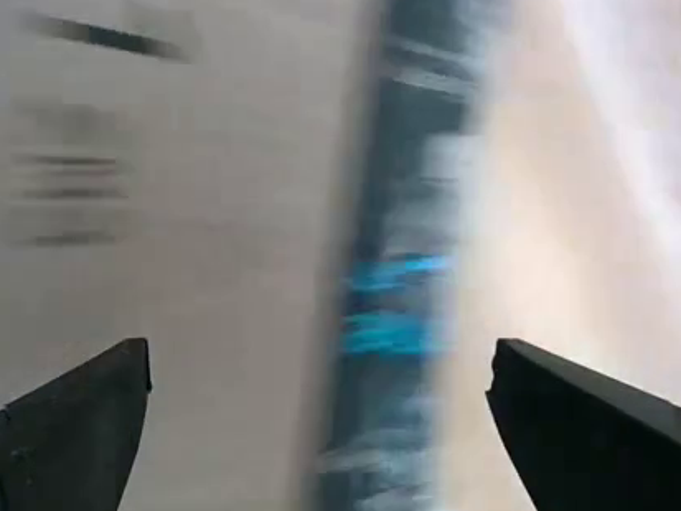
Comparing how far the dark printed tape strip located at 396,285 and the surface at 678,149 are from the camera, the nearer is the dark printed tape strip located at 396,285.
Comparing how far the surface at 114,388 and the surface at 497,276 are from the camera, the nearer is the surface at 114,388.
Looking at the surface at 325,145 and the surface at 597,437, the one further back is the surface at 325,145.
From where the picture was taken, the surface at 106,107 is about 140 millimeters away.
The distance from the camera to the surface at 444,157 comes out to 171 millimeters.
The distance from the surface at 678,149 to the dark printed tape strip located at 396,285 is 109 millimeters.
